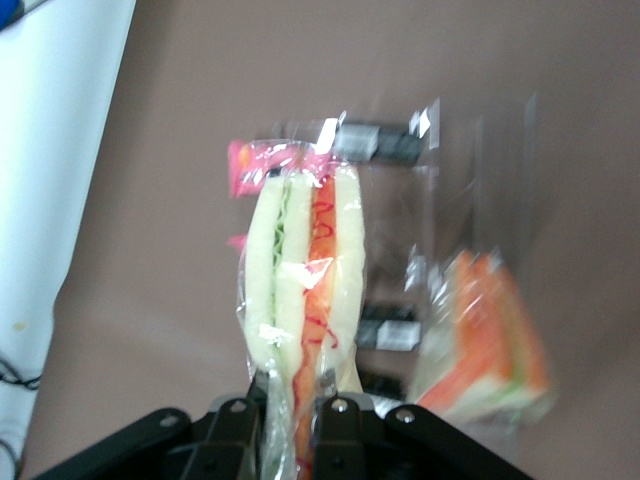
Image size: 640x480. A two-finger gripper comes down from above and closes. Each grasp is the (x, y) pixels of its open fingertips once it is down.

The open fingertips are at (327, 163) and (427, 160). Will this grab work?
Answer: Yes

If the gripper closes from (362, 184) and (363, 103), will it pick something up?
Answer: Yes

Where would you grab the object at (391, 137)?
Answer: [[375, 174], [379, 114]]

